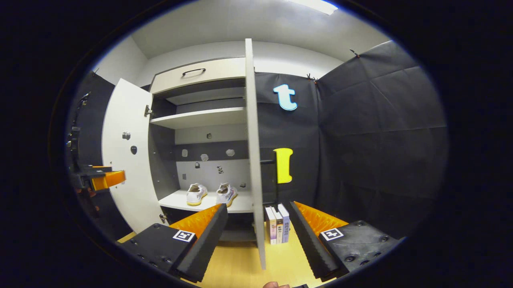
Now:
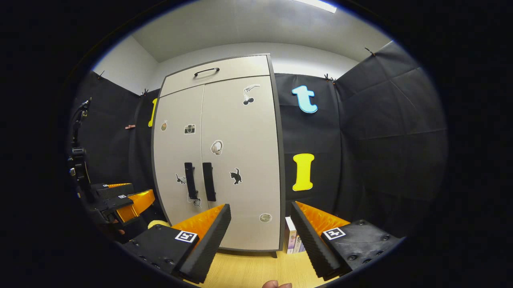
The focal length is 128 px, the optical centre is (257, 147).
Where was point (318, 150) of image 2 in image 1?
[296, 145]
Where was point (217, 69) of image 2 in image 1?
[204, 69]
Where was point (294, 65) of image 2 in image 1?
[278, 64]
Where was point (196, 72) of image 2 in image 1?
[184, 71]
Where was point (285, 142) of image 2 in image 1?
[264, 137]
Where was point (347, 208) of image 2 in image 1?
[327, 201]
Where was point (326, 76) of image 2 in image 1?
[308, 75]
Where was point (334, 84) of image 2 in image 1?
[316, 83]
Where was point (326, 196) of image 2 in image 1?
[306, 189]
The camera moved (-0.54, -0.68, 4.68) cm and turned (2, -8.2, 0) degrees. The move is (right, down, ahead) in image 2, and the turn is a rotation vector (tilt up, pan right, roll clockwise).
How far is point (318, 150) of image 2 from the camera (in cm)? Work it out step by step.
In image 1: (296, 145)
Lens distortion: small
Without the rotation = (296, 145) rotated by (-2, 8.2, 0) degrees = (317, 149)
Shift in x = 317 − 318 = -1 px, too small to triangulate
Depth ≈ 87.5 cm
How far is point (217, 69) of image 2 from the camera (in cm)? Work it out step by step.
In image 1: (204, 69)
Lens distortion: too large to triangulate
Depth ≈ 40.9 cm
